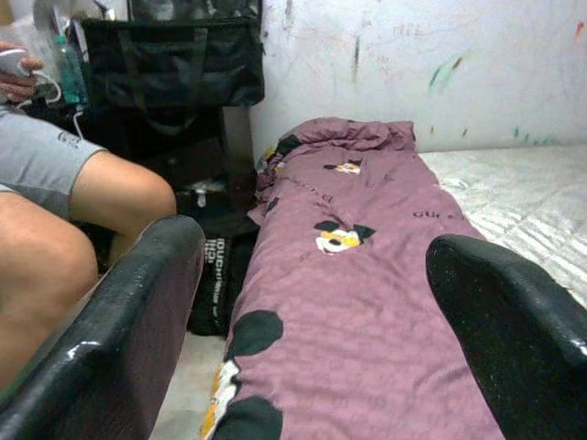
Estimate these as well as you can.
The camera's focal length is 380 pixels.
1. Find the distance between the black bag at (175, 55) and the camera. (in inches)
37.3in
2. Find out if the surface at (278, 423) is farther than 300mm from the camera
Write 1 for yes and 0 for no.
1
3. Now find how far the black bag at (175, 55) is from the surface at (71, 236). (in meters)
0.615m
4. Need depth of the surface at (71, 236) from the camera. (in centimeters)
51.8cm
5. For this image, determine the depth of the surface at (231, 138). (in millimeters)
1126mm
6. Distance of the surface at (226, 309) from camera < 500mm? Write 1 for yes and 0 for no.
0
